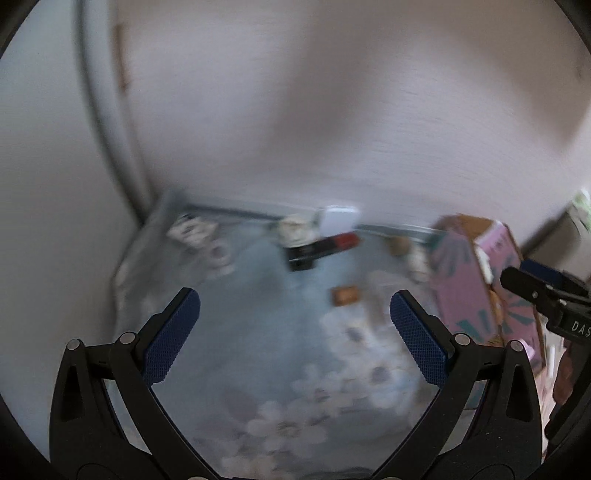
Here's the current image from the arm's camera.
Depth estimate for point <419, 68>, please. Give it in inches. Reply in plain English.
Point <419, 68> appears at a camera distance of 6.3 in.
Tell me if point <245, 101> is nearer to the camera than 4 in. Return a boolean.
false
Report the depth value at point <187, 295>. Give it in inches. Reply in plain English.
Point <187, 295> has a depth from the camera of 3.8 in.
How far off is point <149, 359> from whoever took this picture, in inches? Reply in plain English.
The distance from the camera to point <149, 359> is 2.4 in.
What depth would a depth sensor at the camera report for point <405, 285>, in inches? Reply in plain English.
Point <405, 285> lies at roughly 13.7 in from the camera.
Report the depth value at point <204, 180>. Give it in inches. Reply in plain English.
From where the picture was taken, point <204, 180> is about 12.5 in away.
